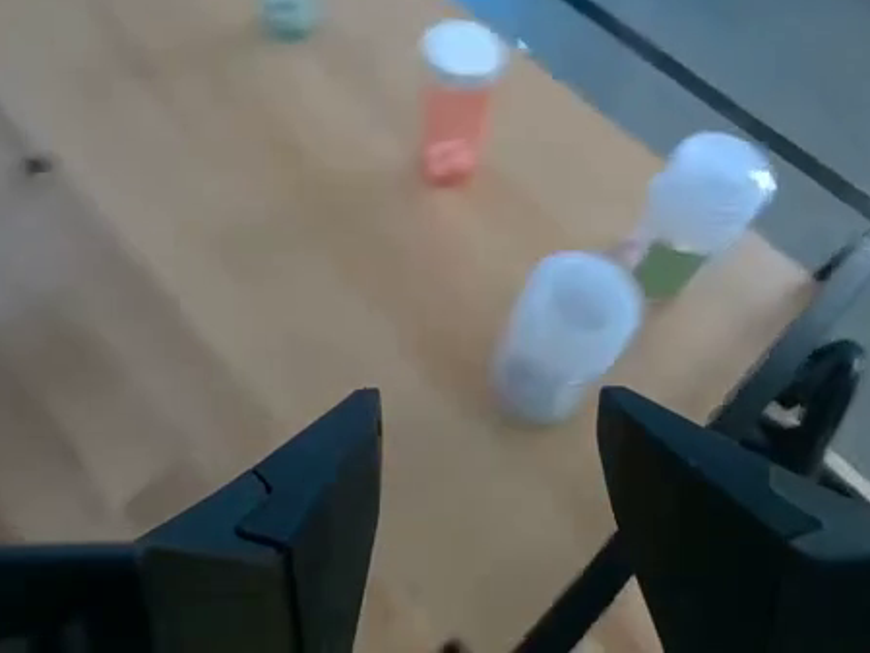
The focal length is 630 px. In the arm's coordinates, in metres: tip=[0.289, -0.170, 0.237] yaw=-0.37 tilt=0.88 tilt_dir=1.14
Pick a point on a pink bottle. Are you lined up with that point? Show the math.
Pink bottle: at (460, 45)
Spot straight below the gripper: (452, 524)
Error right in the image ≈ -0.003 m
Error up in the image ≈ 0.140 m
Image right, in the arm's axes = (cos(yaw), sin(yaw)) = (cos(-0.37), sin(-0.37)) = (0.932, -0.362)
Image up, in the arm's axes = (-sin(yaw), cos(yaw)) = (0.362, 0.932)
Move = error right × image right + error up × image up = -0.003 × (0.932, -0.362) + 0.140 × (0.362, 0.932) = (0.048, 0.132) m
New position = tip + move = (0.289, -0.170) + (0.048, 0.132) = (0.337, -0.038) m
Distance to move = √(0.048² + 0.132²) = 0.140 m
Lined up (within 0.02 m)? 0.140 ≥ 0.02, so no
